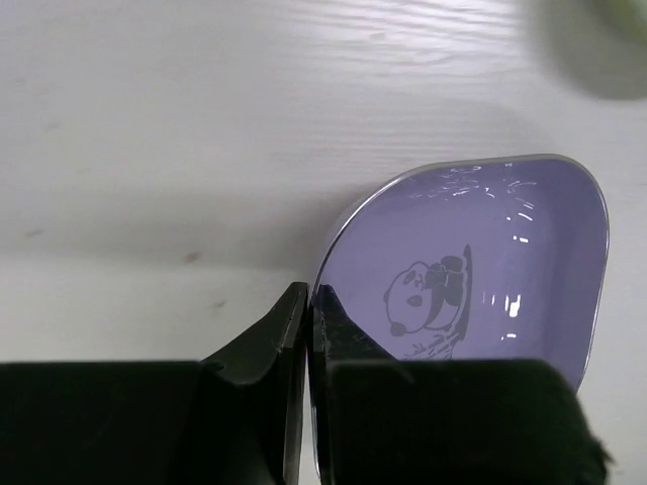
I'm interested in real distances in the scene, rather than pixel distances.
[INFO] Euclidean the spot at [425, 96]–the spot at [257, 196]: 8.6 cm
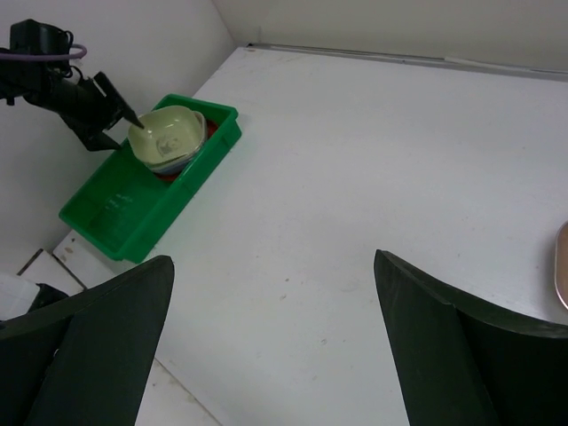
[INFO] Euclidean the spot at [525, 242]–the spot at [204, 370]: 46.1 cm
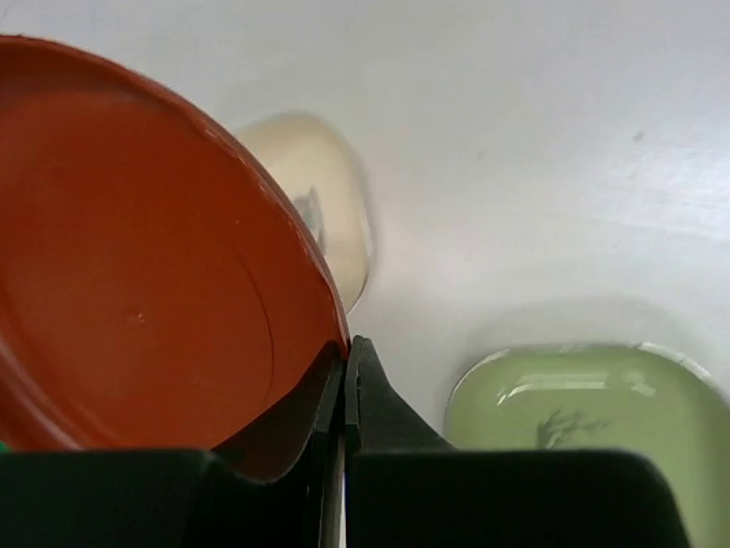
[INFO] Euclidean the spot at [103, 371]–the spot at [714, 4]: 33.5 cm
